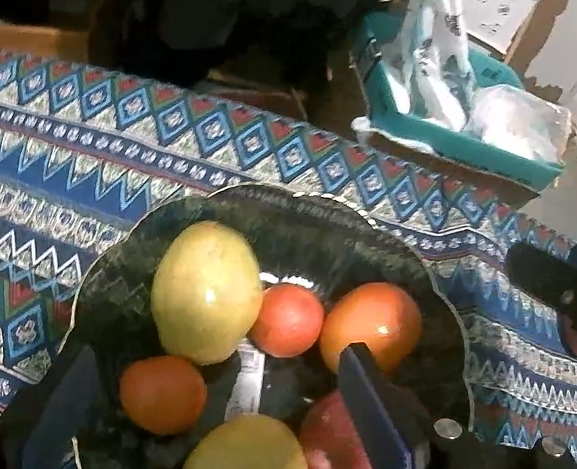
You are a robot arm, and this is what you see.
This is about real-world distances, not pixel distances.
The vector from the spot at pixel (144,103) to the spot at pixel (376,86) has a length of 12.5 inches.
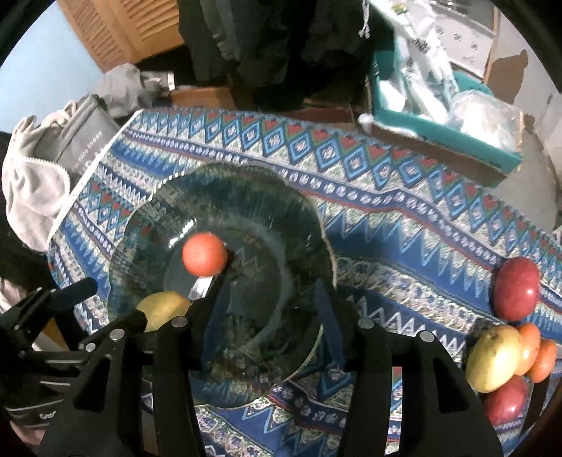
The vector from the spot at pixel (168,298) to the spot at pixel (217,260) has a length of 2.4 inches.
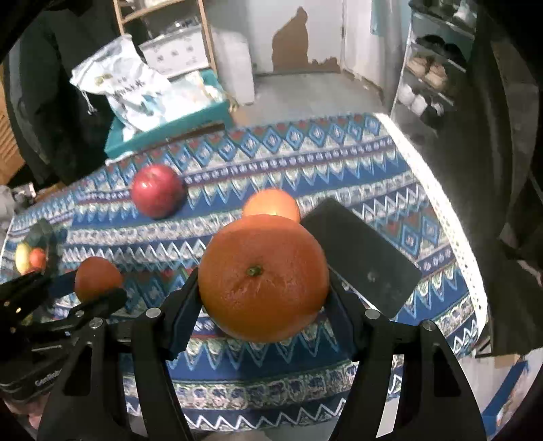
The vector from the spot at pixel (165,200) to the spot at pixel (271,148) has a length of 6.8 inches.
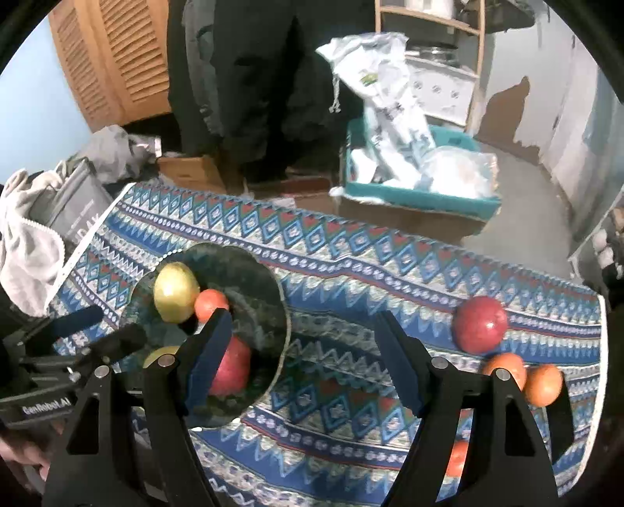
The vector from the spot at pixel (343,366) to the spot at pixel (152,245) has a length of 14.9 inches.
